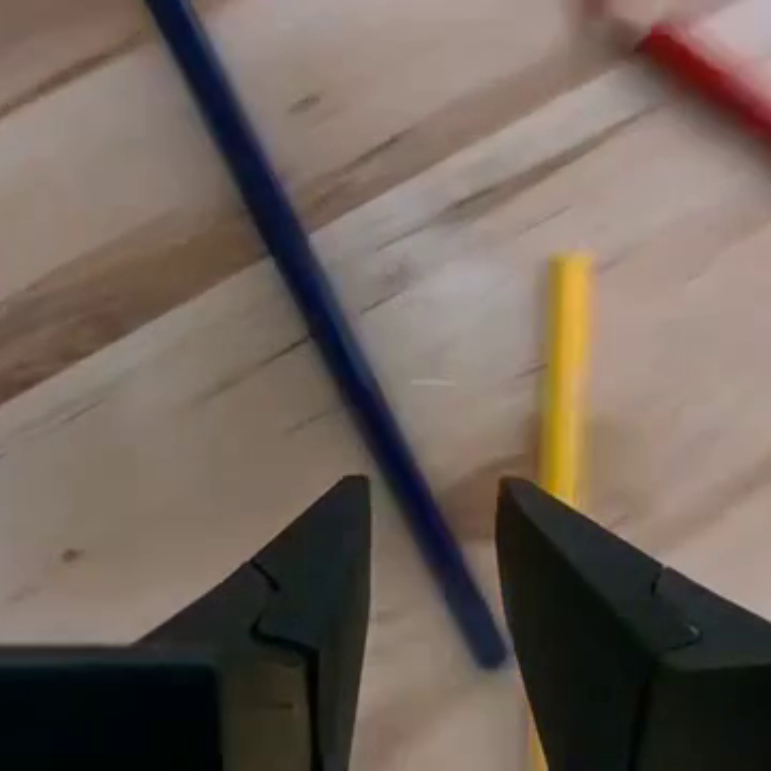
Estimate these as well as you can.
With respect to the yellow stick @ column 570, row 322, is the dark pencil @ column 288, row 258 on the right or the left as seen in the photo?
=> Left.
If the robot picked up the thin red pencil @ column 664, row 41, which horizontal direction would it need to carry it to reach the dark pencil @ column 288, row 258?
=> Left.
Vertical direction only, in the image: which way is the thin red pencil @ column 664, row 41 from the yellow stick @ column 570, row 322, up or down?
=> Up.
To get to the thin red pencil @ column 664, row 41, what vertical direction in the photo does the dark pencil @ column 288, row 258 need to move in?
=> Up.
